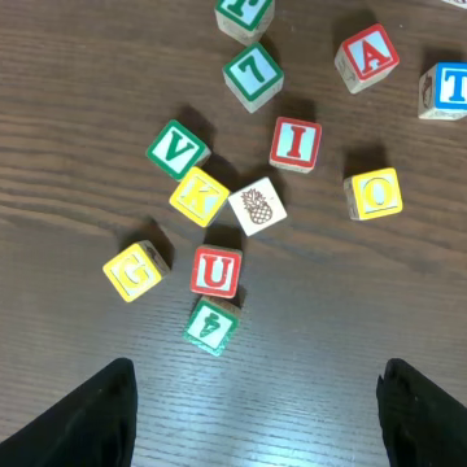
Question: Of the pineapple-picture cube at pixel (256, 203) and the yellow-faced cube at pixel (371, 188), how many sit further right in the photo than the yellow-faced cube at pixel (371, 188): none or one?
Answer: none

Question: If this image were rotated a full 360 degrees, on which side of the pineapple-picture cube at pixel (256, 203) would the yellow-faced cube at pixel (371, 188) be, left or right?
Answer: right

